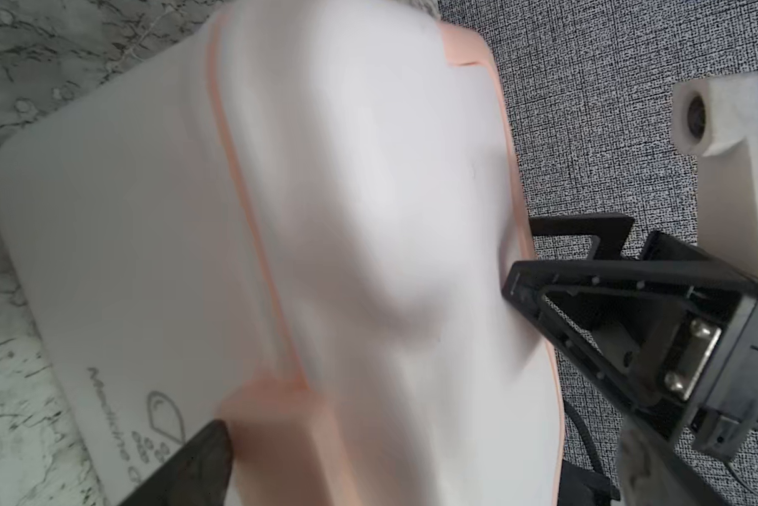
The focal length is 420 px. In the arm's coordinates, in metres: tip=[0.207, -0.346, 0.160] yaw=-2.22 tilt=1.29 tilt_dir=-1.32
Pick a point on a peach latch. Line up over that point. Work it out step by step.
Peach latch: at (277, 424)
Going straight down, the gripper lands at: (141, 423)
Gap right in the image ≈ -0.019 m, after correcting for the viewing angle (in raw pixels, the point is right of the landing spot)
Gap up in the image ≈ 0.004 m
Image right, in the arm's axes = (cos(yaw), sin(yaw)) = (cos(-2.22), sin(-2.22)) = (-0.605, -0.797)
Image up, in the arm's axes = (-sin(yaw), cos(yaw)) = (0.797, -0.605)
Move = gap right × image right + gap up × image up = -0.019 × (-0.605, -0.797) + 0.004 × (0.797, -0.605) = (0.015, 0.013) m
Goal = tip + move = (0.207, -0.346) + (0.015, 0.013) = (0.222, -0.333) m
Length of the move = √(0.015² + 0.013²) = 0.01985 m
Lined up already (within 0.02 m)? 0.01985 < 0.02, so yes
